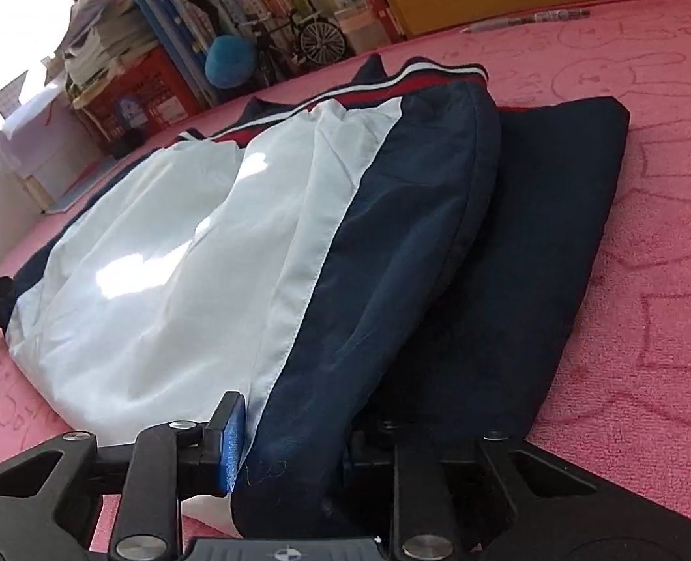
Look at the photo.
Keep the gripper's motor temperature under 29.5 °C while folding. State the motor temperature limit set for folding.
29.5 °C
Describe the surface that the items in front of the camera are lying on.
They are lying on a pink, fuzzy cloth with line drawings printed on it.
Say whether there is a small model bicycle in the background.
Yes, there is.
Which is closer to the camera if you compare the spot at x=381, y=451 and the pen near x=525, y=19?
The spot at x=381, y=451
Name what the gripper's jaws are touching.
A navy and white garment
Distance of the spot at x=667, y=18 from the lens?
11.6 inches
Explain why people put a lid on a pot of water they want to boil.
A lid traps heat and steam, so the water boils faster.
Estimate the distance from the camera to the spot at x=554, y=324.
5.8 inches
